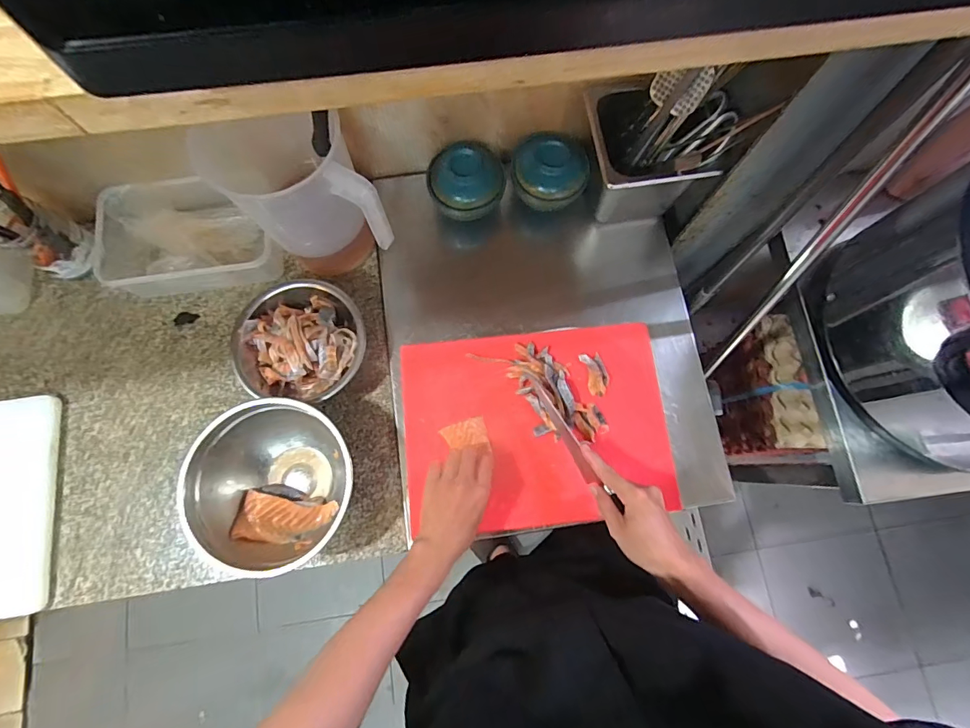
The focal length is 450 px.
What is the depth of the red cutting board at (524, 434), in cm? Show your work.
Endpoints: (403, 430), (668, 430)
Real size: about 39.0 cm
Size in the image = 668 - 403 = 265 px
Depth = focal length * real size / size in the image = 450 * 39.0 / 265 = 66.2 cm
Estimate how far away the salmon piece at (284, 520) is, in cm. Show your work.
Endpoints: (237, 510), (329, 524)
Real size: about 12.8 cm
Size in the image = sqrt((329 - 237)^2 + (524 - 510)^2) = 93 px
Depth = focal length * real size / size in the image = 450 * 12.8 / 93 = 61.9 cm
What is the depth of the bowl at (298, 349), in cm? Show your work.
Endpoints: (230, 341), (366, 341)
Real size: about 19.7 cm
Size in the image = 366 - 230 = 136 px
Depth = focal length * real size / size in the image = 450 * 19.7 / 136 = 65.2 cm
